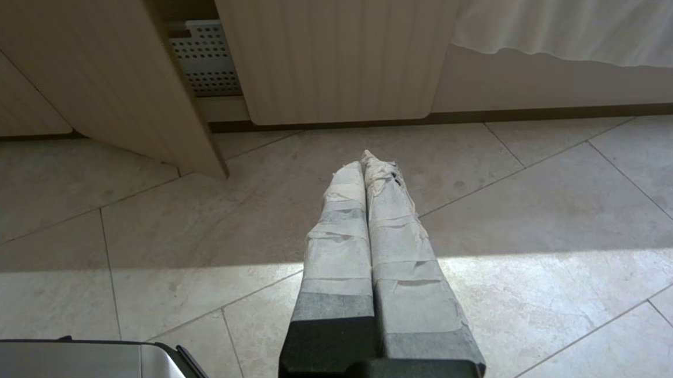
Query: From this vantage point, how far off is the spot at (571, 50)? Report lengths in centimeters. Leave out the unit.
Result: 74.0
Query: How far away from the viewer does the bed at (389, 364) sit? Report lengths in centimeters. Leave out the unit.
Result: not found
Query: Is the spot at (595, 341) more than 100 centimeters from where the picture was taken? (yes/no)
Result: no
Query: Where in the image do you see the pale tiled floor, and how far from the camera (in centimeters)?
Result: (541, 225), 79.0 centimeters
